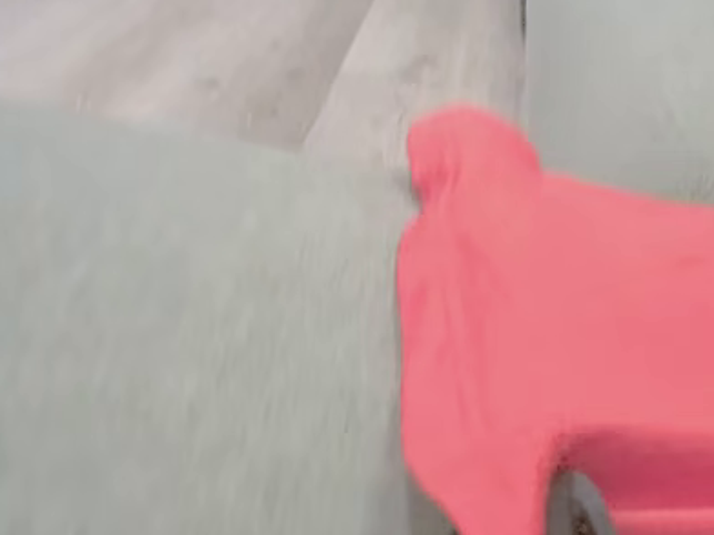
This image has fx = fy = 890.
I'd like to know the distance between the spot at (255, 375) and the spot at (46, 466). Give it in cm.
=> ~4.7 centimetres.
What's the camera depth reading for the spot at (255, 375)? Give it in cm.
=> ~20.2 centimetres.
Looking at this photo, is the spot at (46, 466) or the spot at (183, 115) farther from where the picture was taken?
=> The spot at (183, 115).
